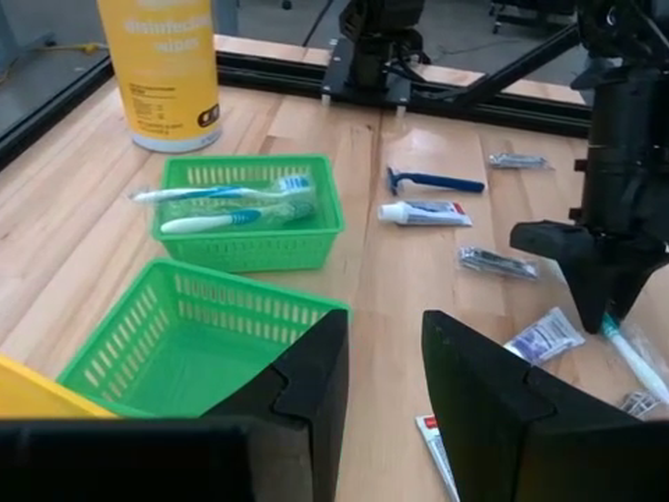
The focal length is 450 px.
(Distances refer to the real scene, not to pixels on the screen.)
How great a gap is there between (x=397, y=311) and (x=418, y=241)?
95mm

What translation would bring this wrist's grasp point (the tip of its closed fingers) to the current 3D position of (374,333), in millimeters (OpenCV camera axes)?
(20, 48, 259)

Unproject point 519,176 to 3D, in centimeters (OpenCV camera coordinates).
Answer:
(22.8, -9.2, 55.1)

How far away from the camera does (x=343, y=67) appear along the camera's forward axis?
67.1 cm

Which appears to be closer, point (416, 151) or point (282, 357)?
point (282, 357)

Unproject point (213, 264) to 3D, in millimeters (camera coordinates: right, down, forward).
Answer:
(-102, 11, 385)

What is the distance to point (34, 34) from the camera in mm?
2686

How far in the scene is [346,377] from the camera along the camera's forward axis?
0.317 ft

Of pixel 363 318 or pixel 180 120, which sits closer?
pixel 363 318

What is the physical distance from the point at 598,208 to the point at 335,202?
212mm

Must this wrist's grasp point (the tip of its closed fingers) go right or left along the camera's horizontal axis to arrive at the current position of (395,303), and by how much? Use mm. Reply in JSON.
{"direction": "right", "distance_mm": 40}

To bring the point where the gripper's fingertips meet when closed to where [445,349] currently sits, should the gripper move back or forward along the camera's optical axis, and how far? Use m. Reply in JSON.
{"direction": "back", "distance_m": 0.023}

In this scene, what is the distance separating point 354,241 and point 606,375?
245 millimetres

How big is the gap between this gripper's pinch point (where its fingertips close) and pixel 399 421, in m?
0.231

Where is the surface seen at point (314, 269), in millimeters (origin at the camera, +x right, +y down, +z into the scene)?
(-18, 17, 413)

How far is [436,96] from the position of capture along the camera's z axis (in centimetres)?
63.5

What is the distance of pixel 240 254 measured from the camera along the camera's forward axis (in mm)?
383

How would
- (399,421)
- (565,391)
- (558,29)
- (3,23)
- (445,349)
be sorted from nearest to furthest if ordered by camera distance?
(565,391)
(445,349)
(399,421)
(3,23)
(558,29)

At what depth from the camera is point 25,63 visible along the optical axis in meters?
2.462

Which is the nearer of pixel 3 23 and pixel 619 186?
pixel 619 186

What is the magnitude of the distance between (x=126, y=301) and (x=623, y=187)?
1.196ft

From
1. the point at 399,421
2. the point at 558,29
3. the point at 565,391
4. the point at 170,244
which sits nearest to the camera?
the point at 565,391

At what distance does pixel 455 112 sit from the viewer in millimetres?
639

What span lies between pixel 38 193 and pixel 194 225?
227mm

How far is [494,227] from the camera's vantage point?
1.563 ft

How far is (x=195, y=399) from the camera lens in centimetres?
31.3

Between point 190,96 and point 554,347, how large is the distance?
0.433m
